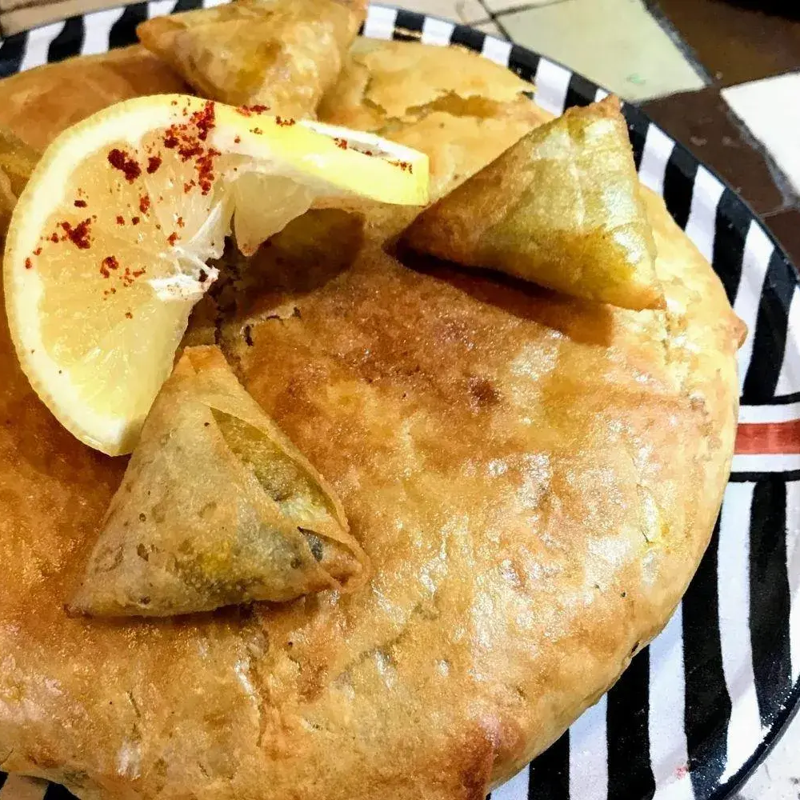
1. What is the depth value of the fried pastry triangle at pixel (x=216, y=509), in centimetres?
Roughly 21.8 centimetres.
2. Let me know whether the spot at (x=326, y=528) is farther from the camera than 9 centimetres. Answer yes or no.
yes
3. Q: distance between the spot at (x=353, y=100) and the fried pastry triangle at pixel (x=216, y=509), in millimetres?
About 118 millimetres, straight-line.
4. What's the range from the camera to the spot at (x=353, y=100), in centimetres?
Approximately 28.9 centimetres.
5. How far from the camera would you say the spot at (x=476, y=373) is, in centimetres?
Roughly 24.8 centimetres from the viewpoint.
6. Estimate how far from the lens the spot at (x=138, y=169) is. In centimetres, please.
Around 23.9 centimetres.
